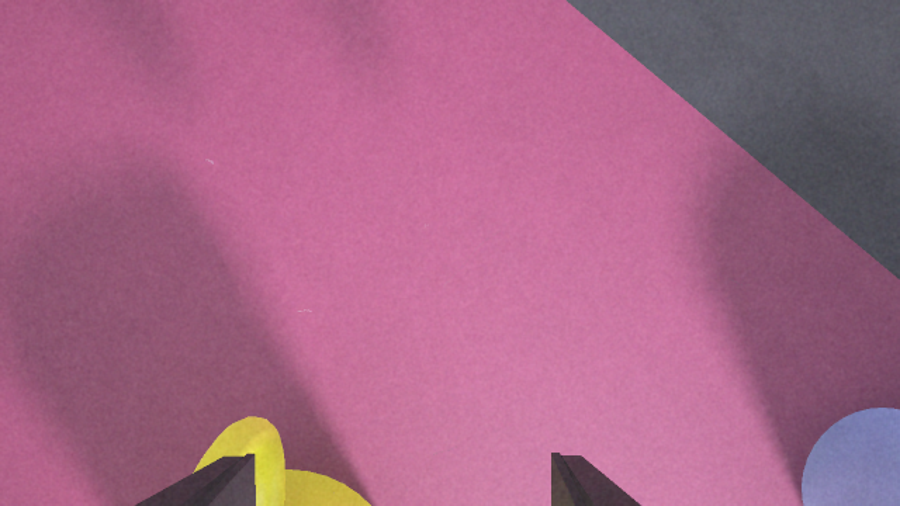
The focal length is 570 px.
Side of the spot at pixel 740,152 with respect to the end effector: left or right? right
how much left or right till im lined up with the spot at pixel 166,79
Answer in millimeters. 91 to the left
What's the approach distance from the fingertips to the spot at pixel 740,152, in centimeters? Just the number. 9.9
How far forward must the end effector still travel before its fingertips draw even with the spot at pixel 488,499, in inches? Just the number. 3.9
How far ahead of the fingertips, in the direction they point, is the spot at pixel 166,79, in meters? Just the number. 0.090
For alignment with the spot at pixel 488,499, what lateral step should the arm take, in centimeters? 2.3 to the right
